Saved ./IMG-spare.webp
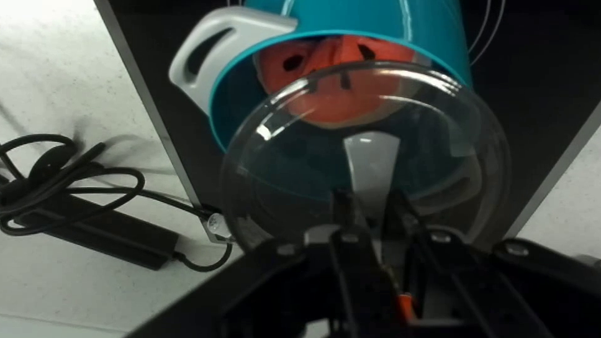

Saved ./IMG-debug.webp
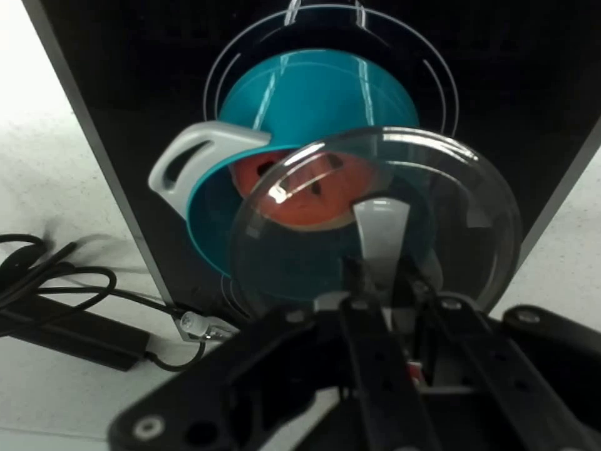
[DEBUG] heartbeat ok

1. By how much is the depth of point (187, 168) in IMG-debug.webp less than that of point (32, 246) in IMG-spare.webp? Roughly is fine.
0.40 metres
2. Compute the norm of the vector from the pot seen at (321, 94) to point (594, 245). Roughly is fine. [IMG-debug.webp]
approx. 0.25 metres
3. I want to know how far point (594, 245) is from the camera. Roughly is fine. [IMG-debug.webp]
approx. 0.33 metres
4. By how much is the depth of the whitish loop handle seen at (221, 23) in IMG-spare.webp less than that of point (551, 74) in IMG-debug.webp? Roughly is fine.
0.07 metres
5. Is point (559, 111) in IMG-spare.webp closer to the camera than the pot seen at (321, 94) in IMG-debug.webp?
no
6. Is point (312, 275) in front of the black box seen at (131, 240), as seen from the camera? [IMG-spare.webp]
yes
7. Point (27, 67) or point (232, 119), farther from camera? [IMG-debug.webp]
point (27, 67)
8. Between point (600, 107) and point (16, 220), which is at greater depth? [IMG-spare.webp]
point (16, 220)
